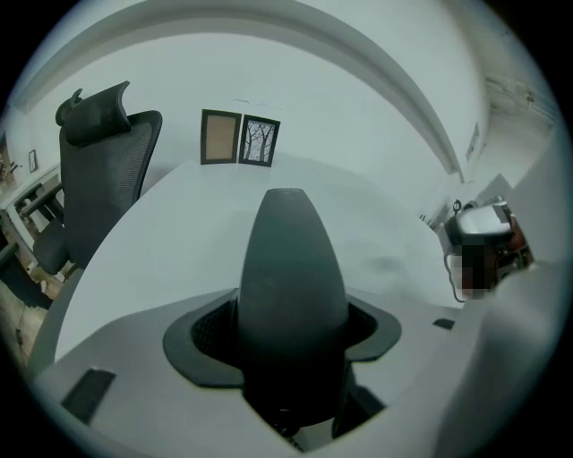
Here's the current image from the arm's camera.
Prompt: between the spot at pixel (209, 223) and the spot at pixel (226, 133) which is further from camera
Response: It's the spot at pixel (226, 133).

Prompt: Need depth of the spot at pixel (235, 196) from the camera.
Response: The camera is 23.2 centimetres from the spot at pixel (235, 196).

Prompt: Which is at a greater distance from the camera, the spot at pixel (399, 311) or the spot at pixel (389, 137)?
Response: The spot at pixel (389, 137) is the more distant one.

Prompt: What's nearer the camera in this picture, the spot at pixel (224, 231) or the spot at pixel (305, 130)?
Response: It looks like the spot at pixel (224, 231) is nearer.

